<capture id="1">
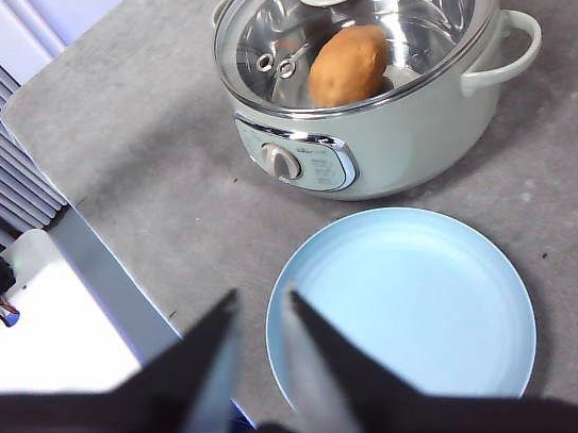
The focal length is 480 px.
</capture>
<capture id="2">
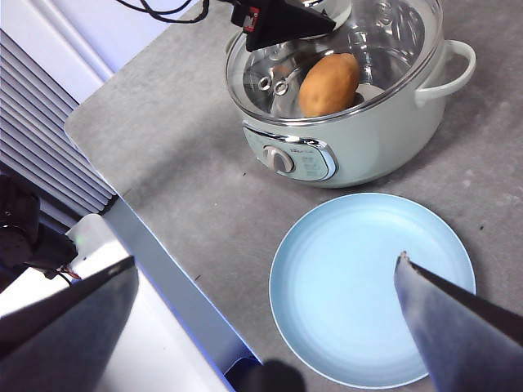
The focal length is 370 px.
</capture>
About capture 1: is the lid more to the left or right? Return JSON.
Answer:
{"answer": "right"}
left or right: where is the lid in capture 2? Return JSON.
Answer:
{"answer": "right"}
